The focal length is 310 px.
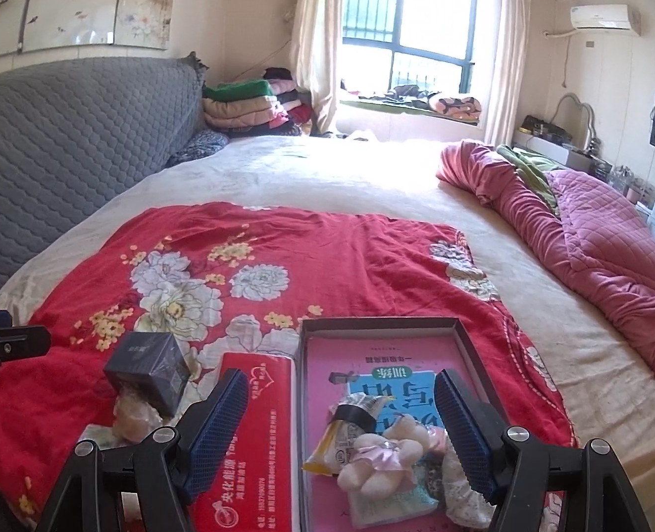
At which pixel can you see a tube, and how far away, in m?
[340,440], 0.244 m

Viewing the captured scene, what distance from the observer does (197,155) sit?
4.349 feet

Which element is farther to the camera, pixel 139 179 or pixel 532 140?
pixel 532 140

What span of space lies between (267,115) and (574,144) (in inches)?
124.25

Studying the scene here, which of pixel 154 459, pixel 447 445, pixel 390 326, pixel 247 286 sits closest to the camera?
pixel 154 459

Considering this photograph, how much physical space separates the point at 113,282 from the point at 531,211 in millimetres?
1051

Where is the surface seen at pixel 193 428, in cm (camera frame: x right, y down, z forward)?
(-4.0, 4.7, 7.5)

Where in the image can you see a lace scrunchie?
(464,492)

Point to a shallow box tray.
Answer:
(308, 448)

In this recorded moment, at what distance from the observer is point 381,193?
942mm

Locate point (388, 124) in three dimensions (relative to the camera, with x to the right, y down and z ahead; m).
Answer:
(0.576, -1.383, 2.715)

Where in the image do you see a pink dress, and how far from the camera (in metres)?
[380, 462], 0.202 metres

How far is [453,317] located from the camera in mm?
409

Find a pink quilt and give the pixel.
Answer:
[623,269]

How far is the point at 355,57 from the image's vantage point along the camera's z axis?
2.928 meters

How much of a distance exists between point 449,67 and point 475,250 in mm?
3476

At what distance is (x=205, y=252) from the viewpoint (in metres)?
0.599

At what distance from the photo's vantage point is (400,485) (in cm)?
19.1

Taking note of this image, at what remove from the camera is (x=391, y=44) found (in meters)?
2.822

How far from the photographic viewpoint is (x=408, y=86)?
3006 millimetres

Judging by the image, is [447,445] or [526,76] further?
[526,76]

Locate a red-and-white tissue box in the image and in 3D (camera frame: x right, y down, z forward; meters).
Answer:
(251,462), at (-0.058, 0.143, 0.186)

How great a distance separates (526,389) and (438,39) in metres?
3.917
